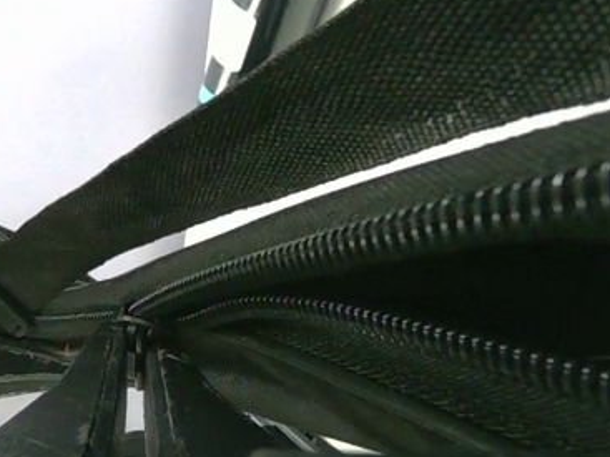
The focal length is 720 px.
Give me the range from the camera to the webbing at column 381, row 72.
9.2 centimetres.
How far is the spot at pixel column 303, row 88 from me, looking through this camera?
9.8 centimetres.
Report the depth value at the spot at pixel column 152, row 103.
74.3 centimetres.
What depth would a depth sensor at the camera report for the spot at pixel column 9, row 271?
16.5 centimetres.
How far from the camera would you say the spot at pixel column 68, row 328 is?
16.9 centimetres.
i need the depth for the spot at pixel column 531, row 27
8.3 centimetres.
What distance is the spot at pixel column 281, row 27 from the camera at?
52.4 centimetres.
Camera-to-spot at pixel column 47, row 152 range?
70.1 centimetres.
